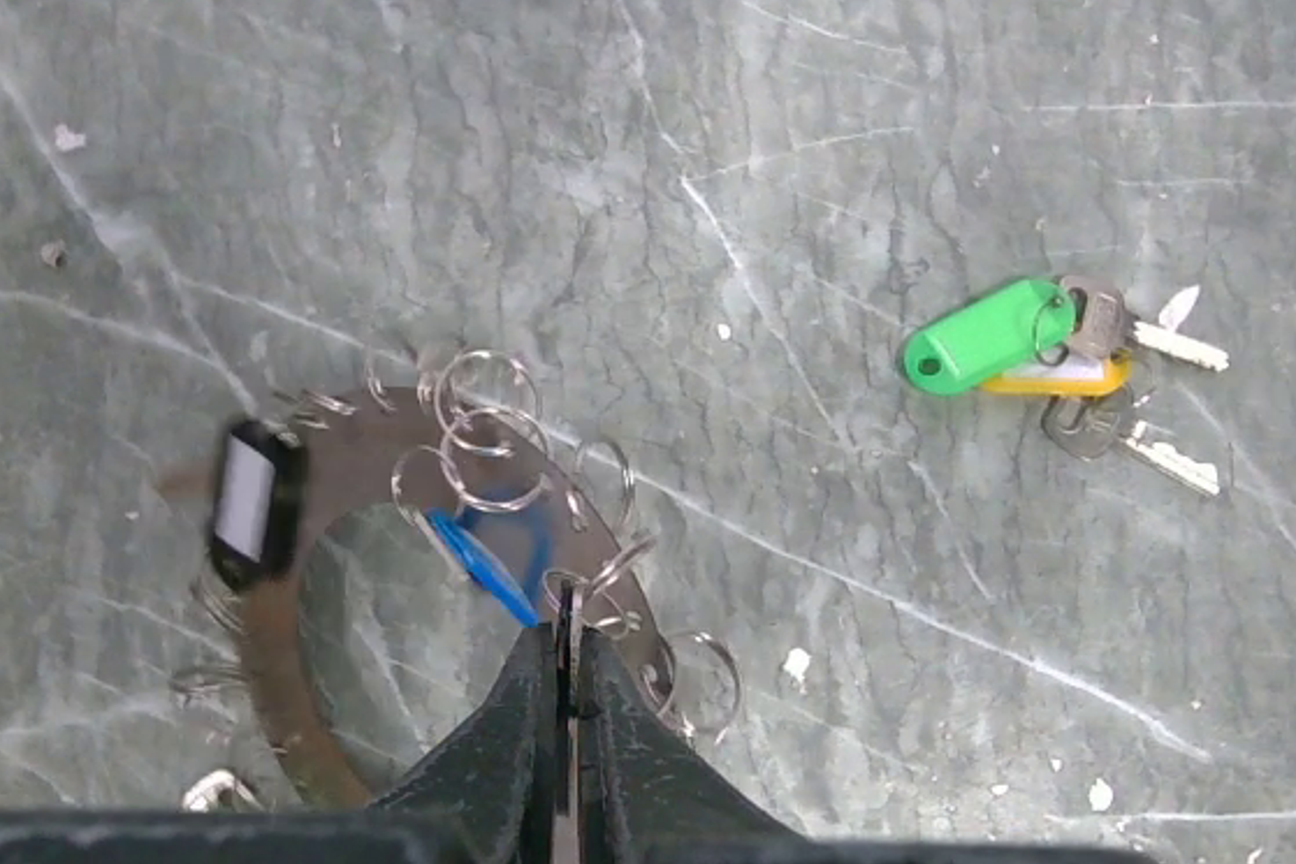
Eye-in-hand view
The distance from the camera to the green tag at 984,339 is 25.5 cm.
The real width of the green tag at 984,339 is roughly 2.1 cm.
The length of the green tag at 984,339 is about 5.0 cm.
Between the yellow tag at 1076,374 and the small silver key at 1086,429, the distance is 1.6 cm.
